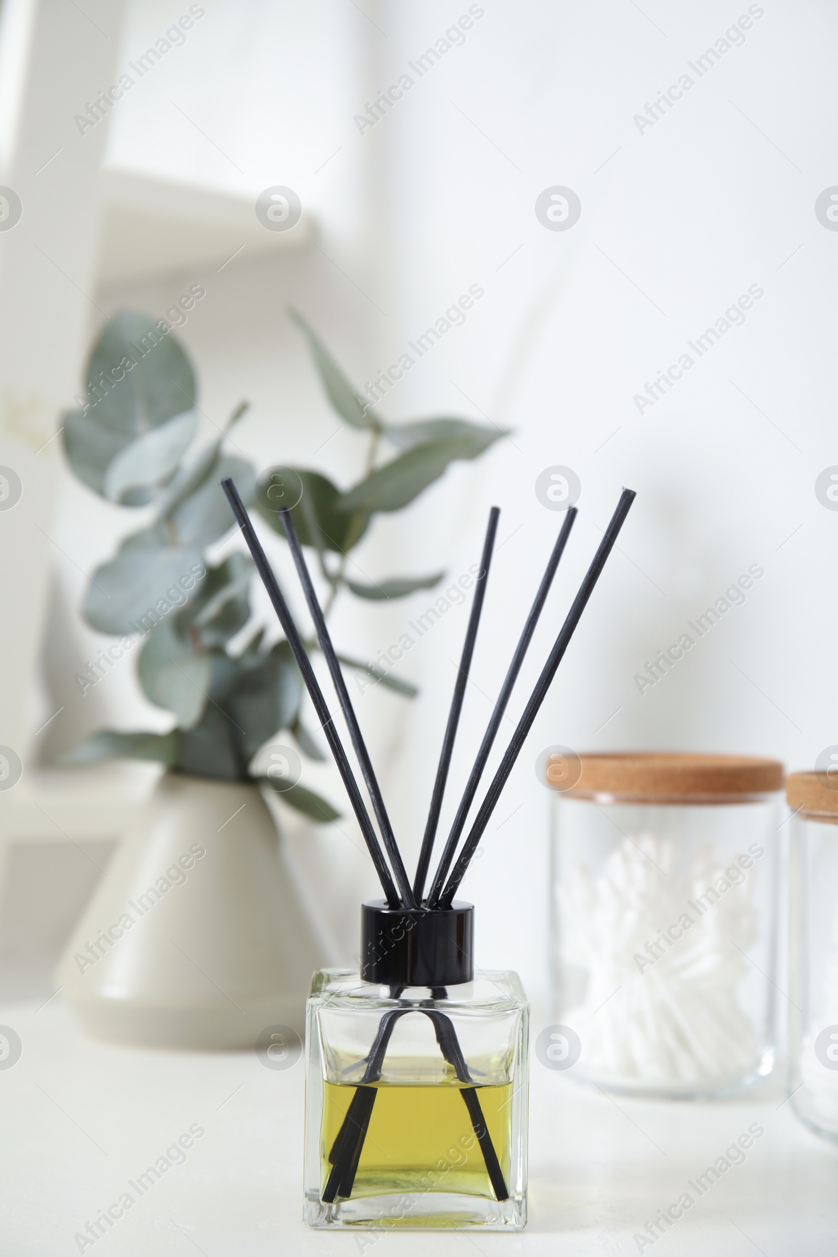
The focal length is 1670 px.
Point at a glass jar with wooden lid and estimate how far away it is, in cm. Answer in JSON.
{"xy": [665, 919], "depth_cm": 61.5}
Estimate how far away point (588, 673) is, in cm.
74.0
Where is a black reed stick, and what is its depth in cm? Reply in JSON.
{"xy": [312, 688], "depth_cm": 51.2}
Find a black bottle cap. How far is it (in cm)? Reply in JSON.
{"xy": [416, 944], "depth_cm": 50.3}
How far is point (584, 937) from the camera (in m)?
0.634
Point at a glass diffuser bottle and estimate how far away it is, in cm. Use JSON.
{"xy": [416, 973], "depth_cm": 50.3}
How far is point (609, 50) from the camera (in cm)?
73.7
